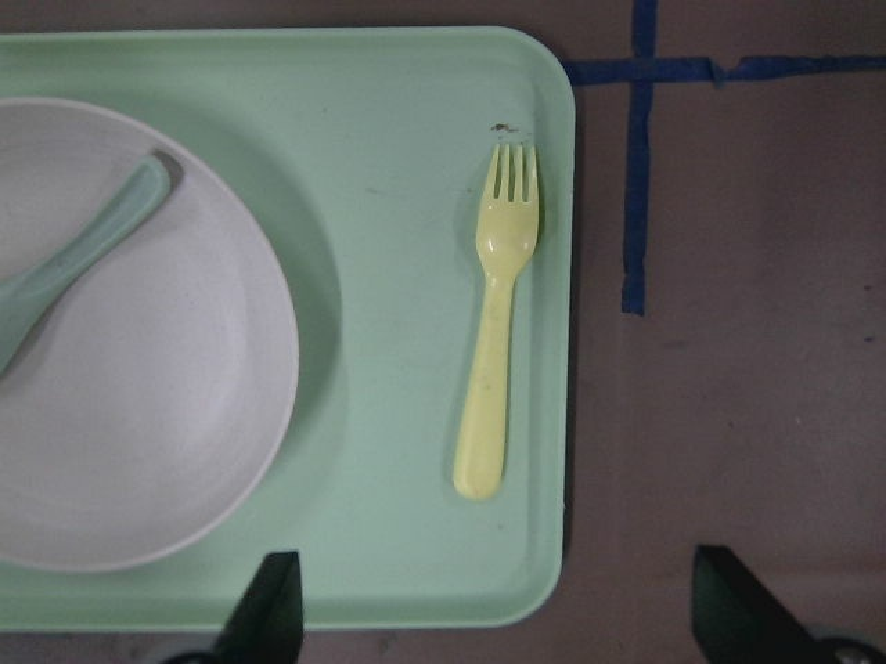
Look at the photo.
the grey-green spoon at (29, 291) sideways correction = Left 20.4 cm
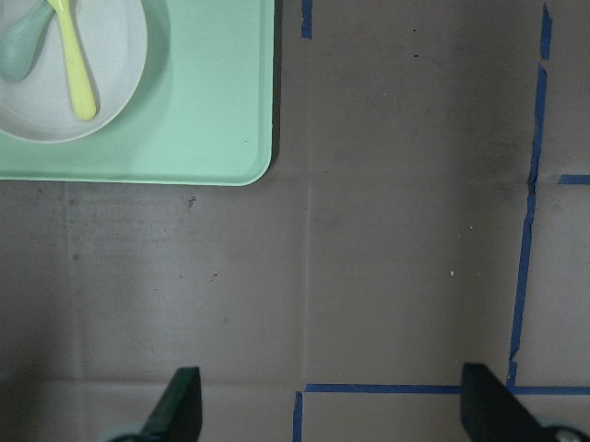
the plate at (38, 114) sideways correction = Left 27.2 cm
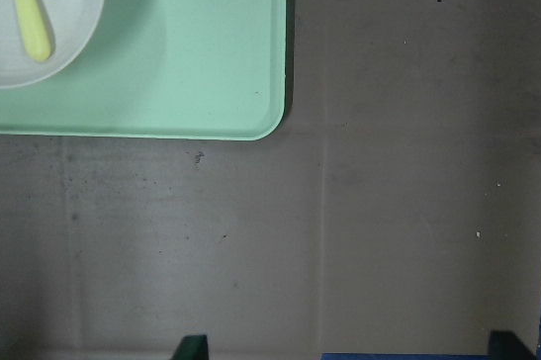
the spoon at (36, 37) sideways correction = Left 26.6 cm
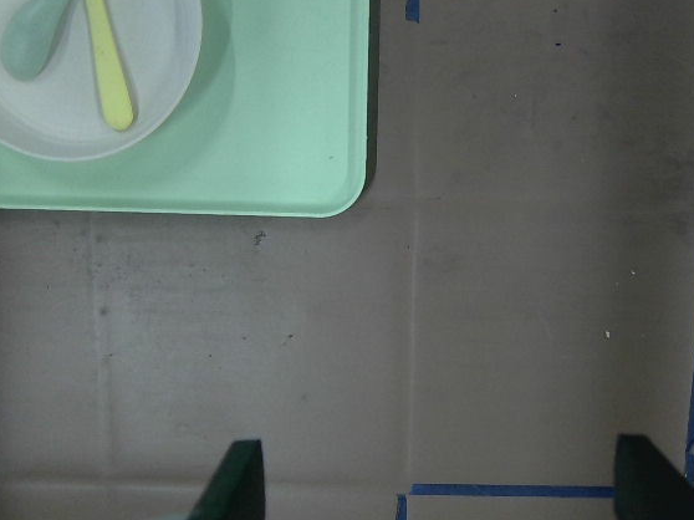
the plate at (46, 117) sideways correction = Left 27.5 cm
